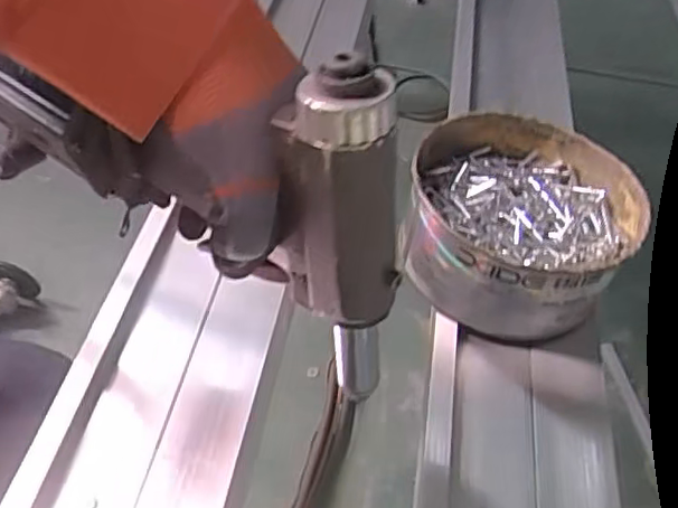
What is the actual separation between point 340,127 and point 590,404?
320mm

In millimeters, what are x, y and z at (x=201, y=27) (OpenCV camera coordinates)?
(-53, -87, 264)

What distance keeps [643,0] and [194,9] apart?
5.152ft

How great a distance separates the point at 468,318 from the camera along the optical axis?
0.489m

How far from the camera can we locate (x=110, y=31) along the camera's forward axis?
0.840ft

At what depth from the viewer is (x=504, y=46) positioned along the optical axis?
85.6 cm

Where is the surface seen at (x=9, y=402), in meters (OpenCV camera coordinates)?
(-0.220, 0.099, 0.458)

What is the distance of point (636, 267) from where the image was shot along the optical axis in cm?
133.1

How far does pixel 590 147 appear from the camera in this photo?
0.542m

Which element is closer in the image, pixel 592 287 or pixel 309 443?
pixel 592 287

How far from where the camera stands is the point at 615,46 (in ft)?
5.670

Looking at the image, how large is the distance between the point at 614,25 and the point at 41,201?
136.7 cm

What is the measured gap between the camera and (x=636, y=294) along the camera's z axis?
131.4cm

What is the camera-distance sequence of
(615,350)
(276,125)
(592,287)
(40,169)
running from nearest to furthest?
(276,125) → (592,287) → (615,350) → (40,169)

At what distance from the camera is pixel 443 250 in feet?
1.512

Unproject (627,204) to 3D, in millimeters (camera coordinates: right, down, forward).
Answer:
(217, -38, 519)

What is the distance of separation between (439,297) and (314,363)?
0.708m

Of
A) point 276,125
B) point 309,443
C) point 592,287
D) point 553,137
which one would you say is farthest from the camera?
point 309,443

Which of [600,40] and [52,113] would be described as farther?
[600,40]

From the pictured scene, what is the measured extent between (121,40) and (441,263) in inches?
11.39

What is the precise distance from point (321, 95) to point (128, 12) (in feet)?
0.266

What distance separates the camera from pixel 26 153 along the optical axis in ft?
1.280

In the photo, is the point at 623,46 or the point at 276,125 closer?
the point at 276,125
